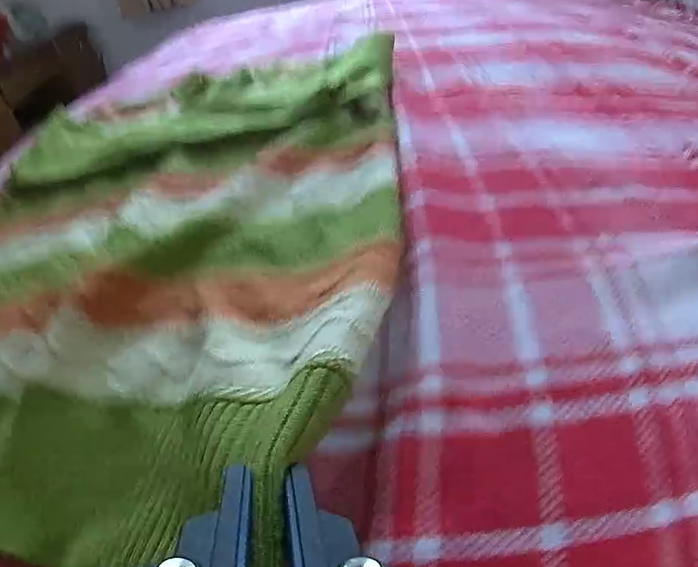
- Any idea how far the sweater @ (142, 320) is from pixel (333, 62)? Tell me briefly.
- 14.4 inches or so.
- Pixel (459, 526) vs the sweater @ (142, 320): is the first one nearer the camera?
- Yep
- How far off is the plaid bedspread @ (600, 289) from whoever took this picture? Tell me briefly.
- About 6.8 inches from the camera.
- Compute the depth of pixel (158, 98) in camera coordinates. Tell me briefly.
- 20.3 inches, roughly.
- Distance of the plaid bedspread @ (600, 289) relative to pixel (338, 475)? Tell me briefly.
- It's about 5.0 inches.
